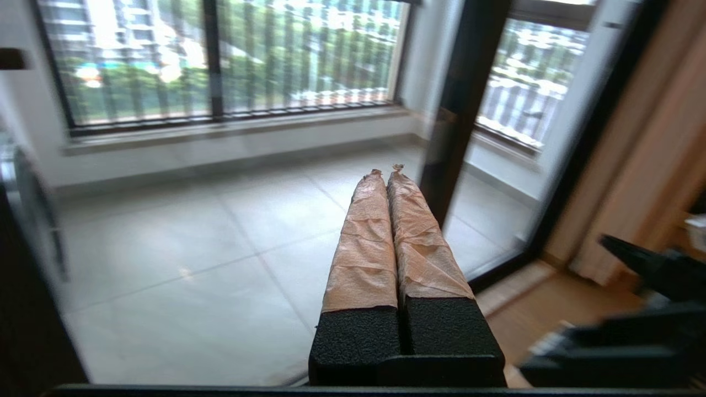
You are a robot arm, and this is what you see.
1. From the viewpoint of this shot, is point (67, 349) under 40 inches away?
yes
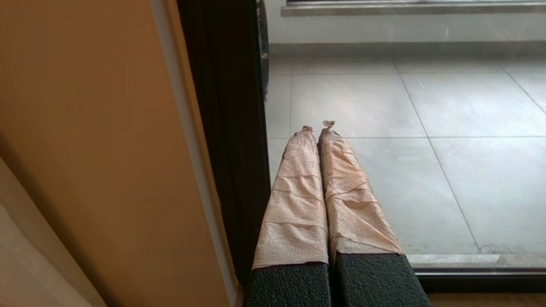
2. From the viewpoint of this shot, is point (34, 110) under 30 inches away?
yes
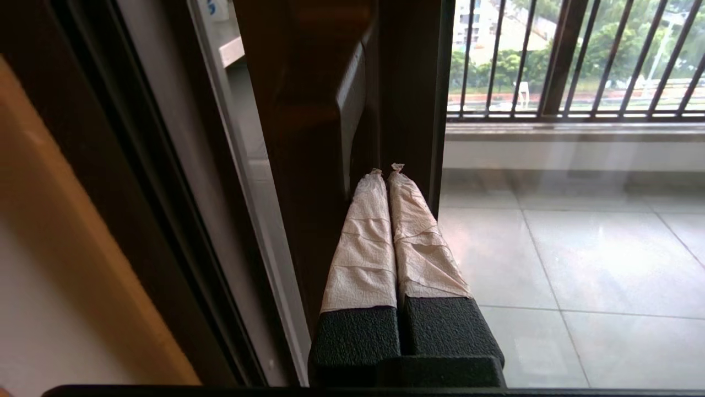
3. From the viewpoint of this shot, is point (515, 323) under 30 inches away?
no
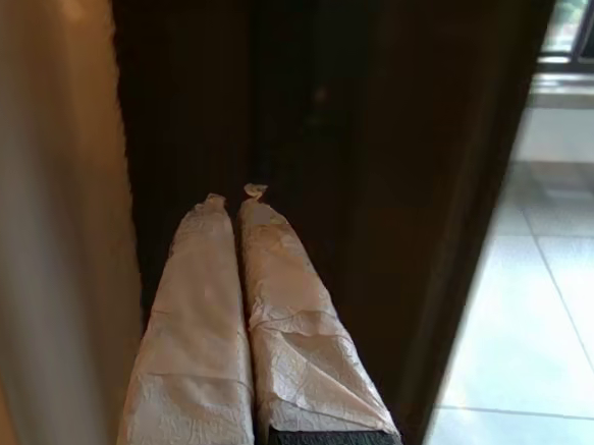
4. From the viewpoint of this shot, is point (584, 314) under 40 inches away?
no
